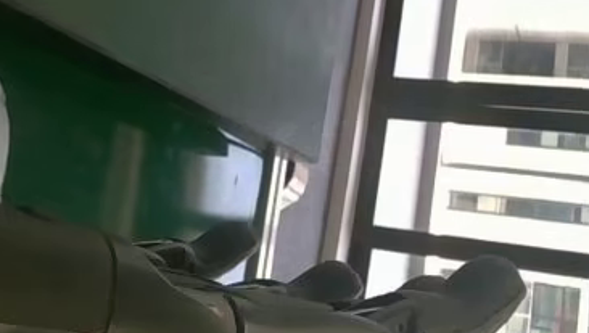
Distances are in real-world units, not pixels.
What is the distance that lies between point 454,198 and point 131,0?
2531 millimetres

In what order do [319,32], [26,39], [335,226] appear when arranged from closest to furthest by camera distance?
1. [26,39]
2. [319,32]
3. [335,226]

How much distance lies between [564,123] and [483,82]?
361 mm

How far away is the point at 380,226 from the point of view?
2.888m

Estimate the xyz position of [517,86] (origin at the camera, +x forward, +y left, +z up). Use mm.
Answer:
(2776, -916, 330)

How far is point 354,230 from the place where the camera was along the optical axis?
9.346 feet

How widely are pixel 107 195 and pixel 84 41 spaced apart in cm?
13.1

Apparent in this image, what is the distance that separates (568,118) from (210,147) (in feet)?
7.864

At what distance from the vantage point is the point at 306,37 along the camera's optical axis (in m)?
0.669

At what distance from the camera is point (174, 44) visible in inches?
18.44

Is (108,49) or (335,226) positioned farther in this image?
(335,226)

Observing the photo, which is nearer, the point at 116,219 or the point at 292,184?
the point at 116,219

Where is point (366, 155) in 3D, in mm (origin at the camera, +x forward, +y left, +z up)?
(2898, -303, 51)

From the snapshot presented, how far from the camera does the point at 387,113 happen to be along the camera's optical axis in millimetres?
2956

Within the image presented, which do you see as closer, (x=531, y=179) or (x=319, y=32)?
(x=319, y=32)

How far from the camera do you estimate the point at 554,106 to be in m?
2.714

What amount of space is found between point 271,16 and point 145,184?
18.1 centimetres

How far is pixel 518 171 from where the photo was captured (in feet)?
8.981

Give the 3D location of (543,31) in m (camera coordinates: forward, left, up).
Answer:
(2.799, -1.040, 0.564)

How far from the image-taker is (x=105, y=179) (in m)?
0.481

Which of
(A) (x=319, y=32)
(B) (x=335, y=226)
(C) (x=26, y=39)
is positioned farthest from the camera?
(B) (x=335, y=226)

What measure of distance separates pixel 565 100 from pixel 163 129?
2.473 m

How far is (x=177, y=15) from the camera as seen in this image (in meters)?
0.466
